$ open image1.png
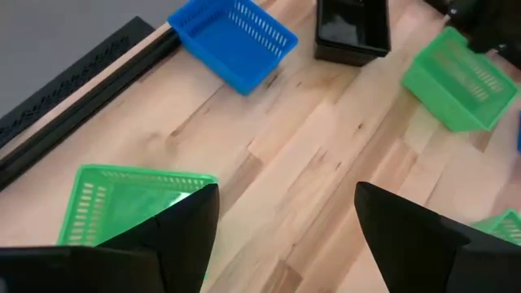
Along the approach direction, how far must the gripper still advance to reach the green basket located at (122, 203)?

Approximately 19.5 centimeters.

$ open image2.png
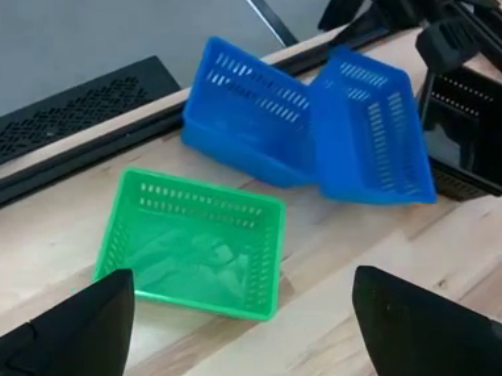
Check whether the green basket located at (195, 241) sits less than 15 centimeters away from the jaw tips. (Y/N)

N.

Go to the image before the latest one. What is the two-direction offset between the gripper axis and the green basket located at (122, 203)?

Left by 19.1 centimeters; down by 12.4 centimeters.

